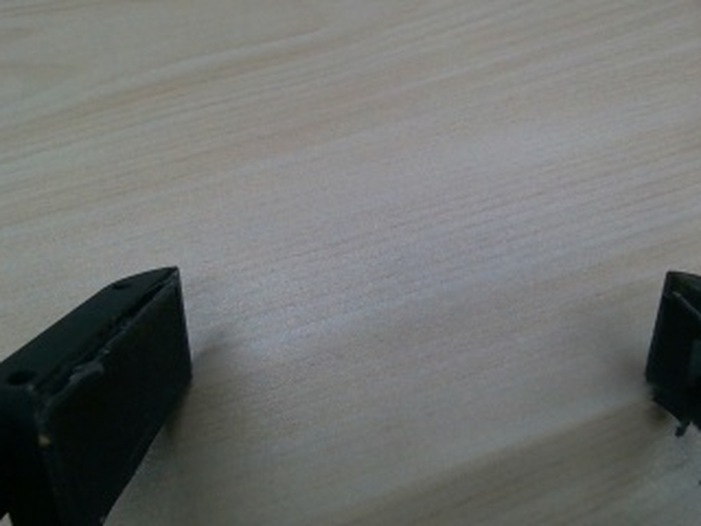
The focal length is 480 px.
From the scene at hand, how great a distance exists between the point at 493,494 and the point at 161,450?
68 millimetres

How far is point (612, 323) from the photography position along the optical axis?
109 mm

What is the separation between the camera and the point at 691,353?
0.248 ft

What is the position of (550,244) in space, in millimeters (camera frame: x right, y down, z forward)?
(50, -5, 115)

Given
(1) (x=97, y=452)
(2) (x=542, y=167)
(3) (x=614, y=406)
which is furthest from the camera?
(2) (x=542, y=167)

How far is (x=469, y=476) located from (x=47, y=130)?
0.142 meters

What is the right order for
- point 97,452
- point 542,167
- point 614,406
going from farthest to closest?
point 542,167
point 614,406
point 97,452

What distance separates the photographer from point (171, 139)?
13.3cm

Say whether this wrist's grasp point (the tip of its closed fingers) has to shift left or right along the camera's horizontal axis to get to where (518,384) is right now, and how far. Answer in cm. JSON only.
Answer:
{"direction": "right", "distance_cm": 2.2}

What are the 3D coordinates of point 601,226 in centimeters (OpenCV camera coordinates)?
(6.4, -0.9, 11.8)

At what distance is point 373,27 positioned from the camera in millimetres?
148

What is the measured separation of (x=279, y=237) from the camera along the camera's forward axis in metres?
0.120

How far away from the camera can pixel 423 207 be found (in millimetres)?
122

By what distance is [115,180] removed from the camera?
12.9 cm

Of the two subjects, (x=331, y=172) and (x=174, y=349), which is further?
(x=331, y=172)

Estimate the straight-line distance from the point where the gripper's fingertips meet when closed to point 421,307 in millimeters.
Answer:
4

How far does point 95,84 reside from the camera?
0.467ft

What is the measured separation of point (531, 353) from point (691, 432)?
0.112ft

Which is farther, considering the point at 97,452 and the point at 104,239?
the point at 104,239

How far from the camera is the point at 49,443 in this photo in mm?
59

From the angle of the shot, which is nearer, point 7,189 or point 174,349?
point 174,349

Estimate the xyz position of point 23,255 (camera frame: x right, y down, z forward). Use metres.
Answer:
(-0.081, -0.002, 0.121)

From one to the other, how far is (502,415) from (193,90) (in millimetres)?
121

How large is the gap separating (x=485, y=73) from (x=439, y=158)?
3.6cm

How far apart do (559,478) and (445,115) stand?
9.6 centimetres

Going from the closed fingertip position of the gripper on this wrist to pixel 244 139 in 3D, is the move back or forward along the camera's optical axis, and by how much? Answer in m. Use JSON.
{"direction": "forward", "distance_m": 0.021}

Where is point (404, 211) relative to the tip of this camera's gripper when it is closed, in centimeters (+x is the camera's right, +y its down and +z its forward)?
(-0.2, -2.0, 1.0)
